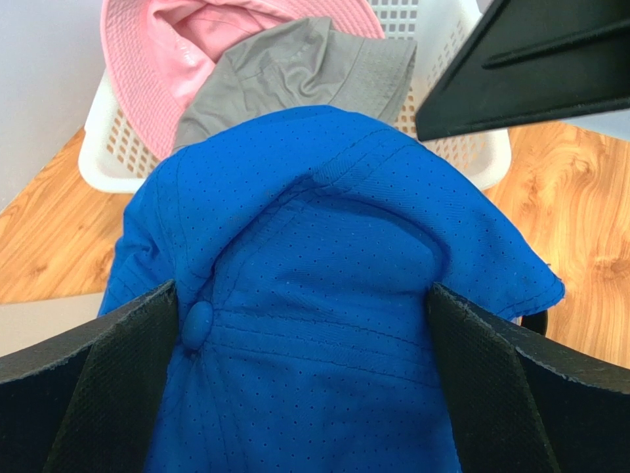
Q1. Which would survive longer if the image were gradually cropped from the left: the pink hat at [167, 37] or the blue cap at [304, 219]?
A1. The blue cap

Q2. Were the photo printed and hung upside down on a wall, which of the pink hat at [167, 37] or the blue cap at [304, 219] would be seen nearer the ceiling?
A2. The blue cap

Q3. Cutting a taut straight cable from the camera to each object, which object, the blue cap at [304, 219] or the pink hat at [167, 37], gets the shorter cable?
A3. The blue cap

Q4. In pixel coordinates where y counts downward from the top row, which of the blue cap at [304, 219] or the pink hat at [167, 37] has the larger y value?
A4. The blue cap

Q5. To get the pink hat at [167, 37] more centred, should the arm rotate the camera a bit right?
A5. No

